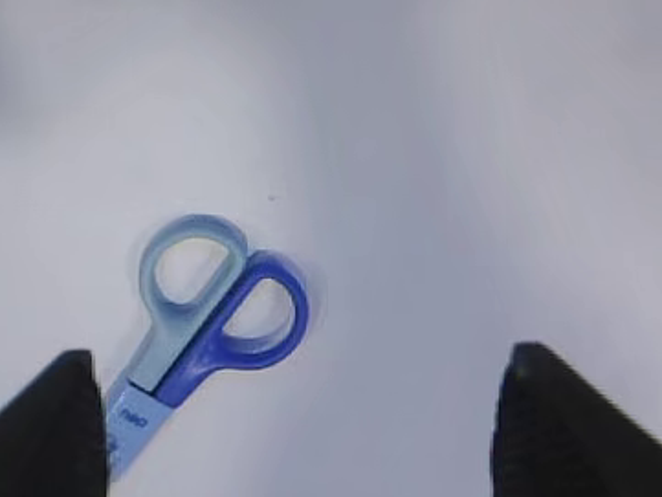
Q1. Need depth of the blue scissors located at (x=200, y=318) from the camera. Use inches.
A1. 10.5 inches

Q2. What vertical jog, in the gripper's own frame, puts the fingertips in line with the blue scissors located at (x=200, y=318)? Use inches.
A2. 2.9 inches down

